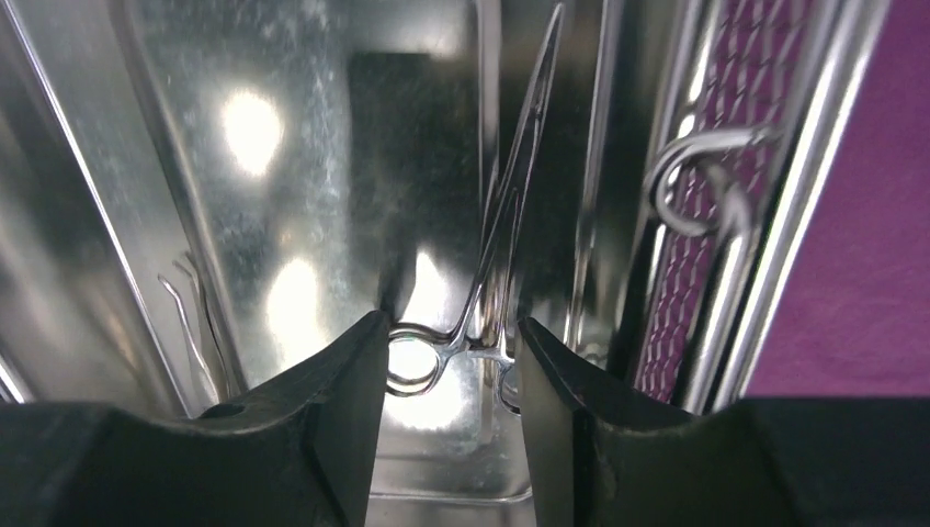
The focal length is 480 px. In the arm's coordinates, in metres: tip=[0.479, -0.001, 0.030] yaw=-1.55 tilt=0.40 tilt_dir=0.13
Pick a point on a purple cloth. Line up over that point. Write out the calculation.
Purple cloth: pixel (847, 348)
Going straight down, the gripper lands at: (451, 313)
Error right in the image ≈ 0.134 m
Error up in the image ≈ -0.013 m
Image right, in the arm's axes = (cos(yaw), sin(yaw)) = (cos(-1.55), sin(-1.55)) = (0.021, -1.000)
Image up, in the arm's axes = (-sin(yaw), cos(yaw)) = (1.000, 0.021)
Move = error right × image right + error up × image up = 0.134 × (0.021, -1.000) + (-0.013) × (1.000, 0.021) = (-0.010, -0.134) m
New position = tip + move = (0.479, -0.001) + (-0.010, -0.134) = (0.469, -0.135) m
Distance to move = √((-0.010)² + (-0.134)²) = 0.134 m
Lined up already (within 0.02 m)? 0.134 ≥ 0.02, so no
